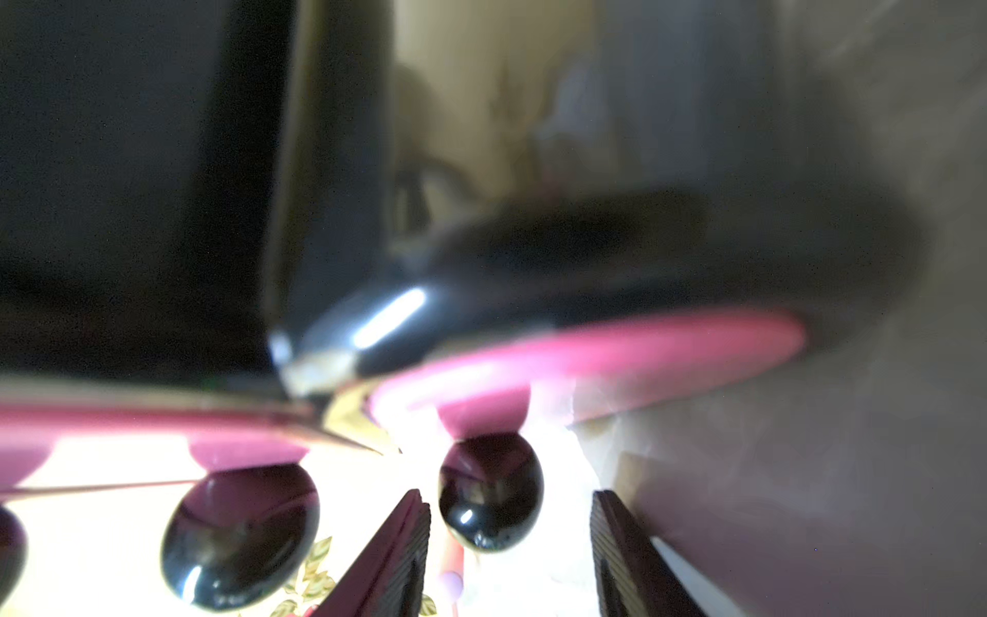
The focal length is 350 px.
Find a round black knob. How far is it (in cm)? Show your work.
Location: (491, 481)
Opposite edges: (440, 493), (543, 493)
Apparent span = 543 − 440 = 103 px
True span ≈ 2.8 cm
Depth = focal length × true span ÷ apparent span = 350 × 2.8 ÷ 103 = 9.5 cm
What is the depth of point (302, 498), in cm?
8.6
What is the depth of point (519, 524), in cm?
9.2
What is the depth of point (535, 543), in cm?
15.8
